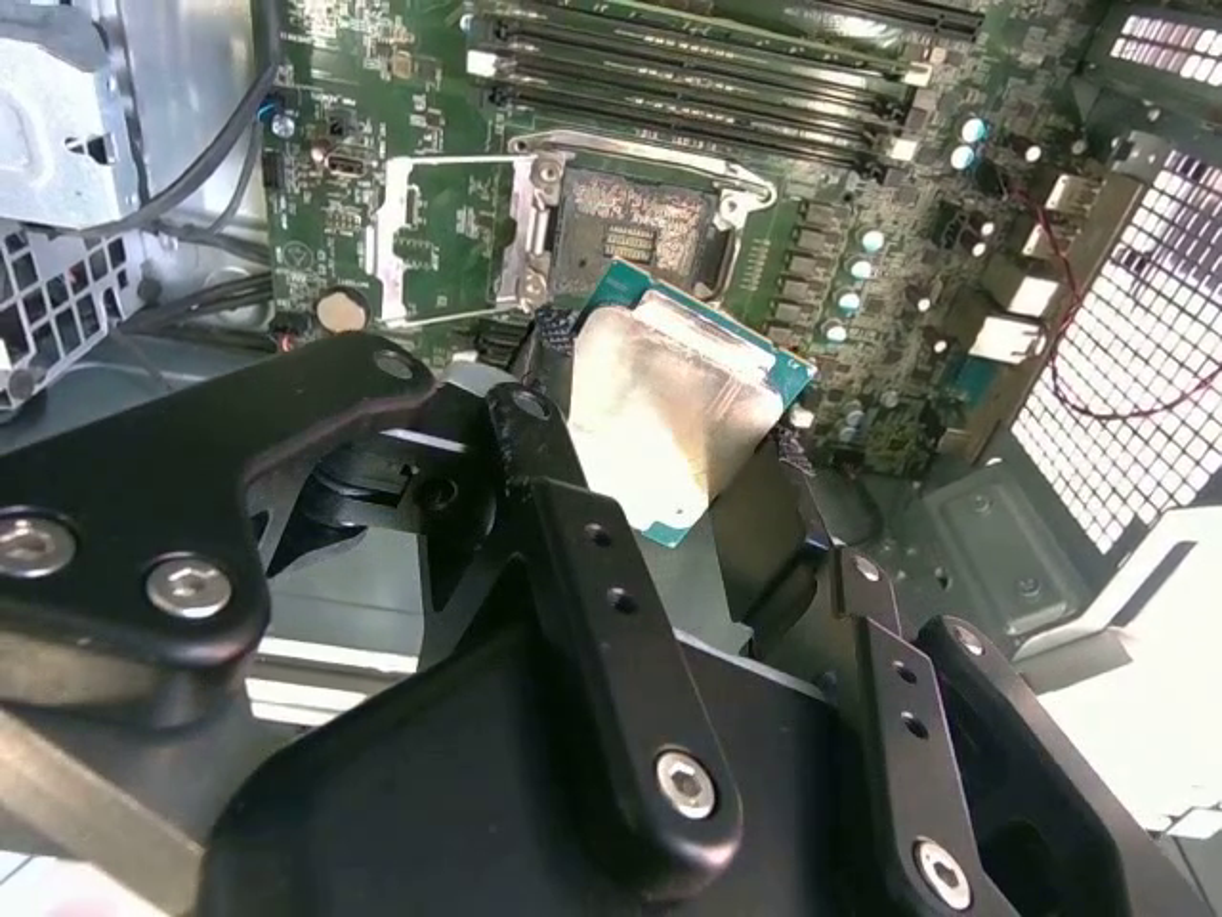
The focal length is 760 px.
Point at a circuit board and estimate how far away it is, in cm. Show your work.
Location: (468, 153)
Endpoints: (272, 237), (1007, 237)
Span in the image = 1007 - 272 = 735 px
Actual span: about 29.1 cm
Depth = focal length * actual span / span in the image = 760 * 29.1 / 735 = 30.1 cm
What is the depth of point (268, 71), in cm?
25.1
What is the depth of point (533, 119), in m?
0.275
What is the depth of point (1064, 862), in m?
0.082
